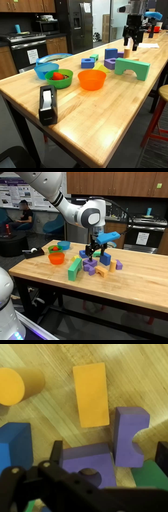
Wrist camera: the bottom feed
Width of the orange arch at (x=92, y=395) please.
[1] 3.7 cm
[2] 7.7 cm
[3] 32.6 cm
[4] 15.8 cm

1

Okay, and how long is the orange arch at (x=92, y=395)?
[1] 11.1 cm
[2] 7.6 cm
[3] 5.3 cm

2

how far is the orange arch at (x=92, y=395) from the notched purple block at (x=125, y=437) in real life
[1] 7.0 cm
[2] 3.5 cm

1

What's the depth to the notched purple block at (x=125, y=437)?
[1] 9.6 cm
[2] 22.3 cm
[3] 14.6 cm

2

